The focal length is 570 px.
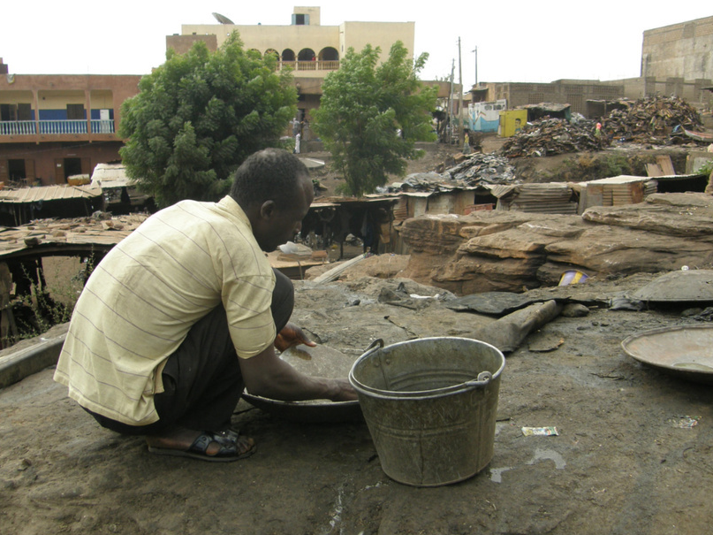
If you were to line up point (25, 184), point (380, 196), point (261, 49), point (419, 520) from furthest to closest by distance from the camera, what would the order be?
point (261, 49) → point (25, 184) → point (380, 196) → point (419, 520)

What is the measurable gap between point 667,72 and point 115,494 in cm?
4534

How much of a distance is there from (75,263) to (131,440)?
7911 millimetres

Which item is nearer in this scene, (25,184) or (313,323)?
(313,323)

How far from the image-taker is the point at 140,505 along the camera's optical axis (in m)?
1.93

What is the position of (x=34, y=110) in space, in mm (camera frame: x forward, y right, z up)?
(26656, -15130, 7358)

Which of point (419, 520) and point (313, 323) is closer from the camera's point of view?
point (419, 520)

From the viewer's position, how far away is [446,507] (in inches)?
71.2

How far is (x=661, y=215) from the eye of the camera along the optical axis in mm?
6273

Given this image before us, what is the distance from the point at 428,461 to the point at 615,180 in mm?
12921

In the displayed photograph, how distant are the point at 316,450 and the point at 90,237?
7955 millimetres

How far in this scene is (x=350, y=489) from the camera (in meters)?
2.00

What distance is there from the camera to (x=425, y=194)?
17.1 metres

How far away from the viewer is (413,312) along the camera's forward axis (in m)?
4.66

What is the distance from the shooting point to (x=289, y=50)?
35.7 m

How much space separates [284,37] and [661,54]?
84.9 ft

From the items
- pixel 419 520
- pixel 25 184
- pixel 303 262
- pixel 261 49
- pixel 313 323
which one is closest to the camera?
pixel 419 520

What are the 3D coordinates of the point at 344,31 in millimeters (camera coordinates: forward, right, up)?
(33365, -727, 13884)

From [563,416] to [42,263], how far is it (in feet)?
30.2

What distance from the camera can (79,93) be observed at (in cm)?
2764

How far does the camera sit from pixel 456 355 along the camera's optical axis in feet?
7.41

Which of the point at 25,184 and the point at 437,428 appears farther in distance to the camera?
the point at 25,184

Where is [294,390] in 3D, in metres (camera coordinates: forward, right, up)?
(1.99, -0.22, -0.43)
